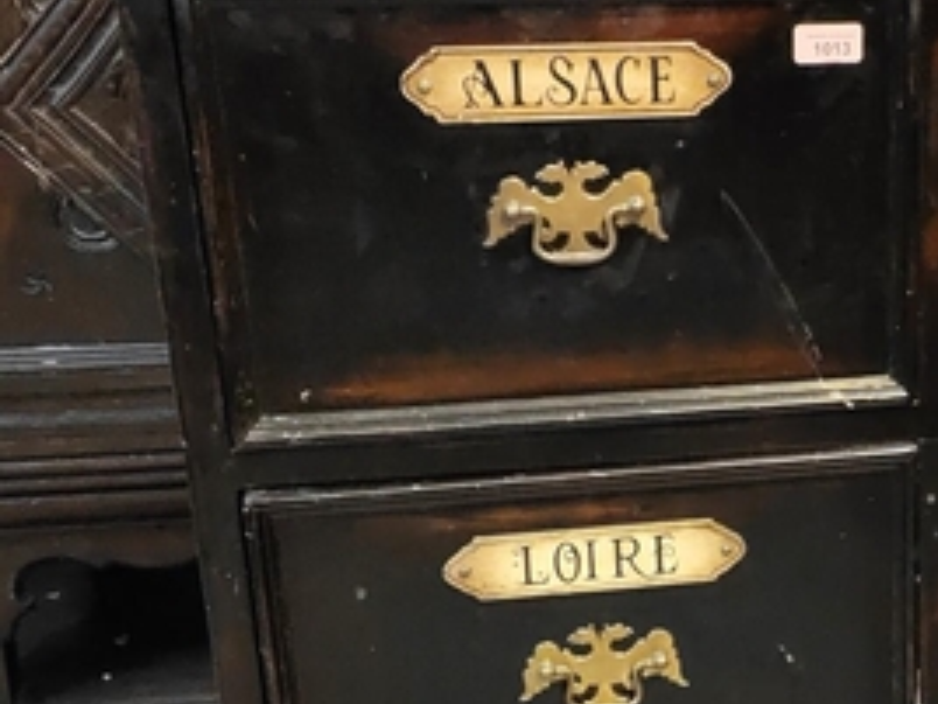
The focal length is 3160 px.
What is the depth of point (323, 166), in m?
1.49
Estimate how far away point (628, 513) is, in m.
1.59
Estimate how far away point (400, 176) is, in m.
1.50
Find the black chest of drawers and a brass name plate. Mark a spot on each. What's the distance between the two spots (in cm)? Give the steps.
Black chest of drawers: pixel (869, 481), depth ≈ 161.5 cm
Brass name plate: pixel (565, 82), depth ≈ 149.8 cm
Difference across the image ≈ 23.6 cm
Depth difference = 161.5 - 149.8 = 11.7 cm
Distance = √(difference across the image² + depth difference²) = √(23.6² + 11.7²) = 26.3 cm
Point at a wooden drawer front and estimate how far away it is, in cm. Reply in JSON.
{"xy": [428, 187], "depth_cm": 150.5}
